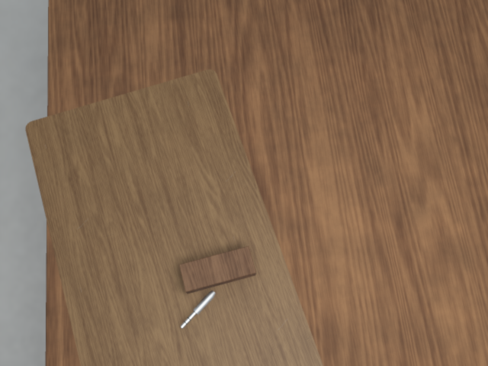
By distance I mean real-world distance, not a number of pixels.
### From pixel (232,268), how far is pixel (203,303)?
6.9 centimetres.

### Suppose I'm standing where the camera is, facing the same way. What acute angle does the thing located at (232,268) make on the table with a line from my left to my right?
15 deg.

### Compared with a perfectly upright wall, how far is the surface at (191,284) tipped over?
90 deg.

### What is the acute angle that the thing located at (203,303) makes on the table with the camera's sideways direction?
47 deg.

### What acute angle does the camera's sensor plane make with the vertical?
73 deg.

